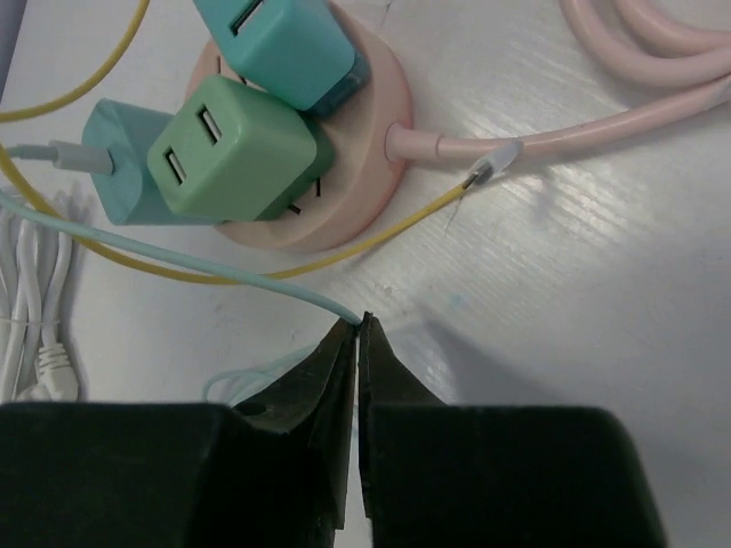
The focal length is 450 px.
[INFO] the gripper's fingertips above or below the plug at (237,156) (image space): below
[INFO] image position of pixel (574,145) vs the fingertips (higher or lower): higher
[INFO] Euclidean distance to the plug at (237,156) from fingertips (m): 0.065
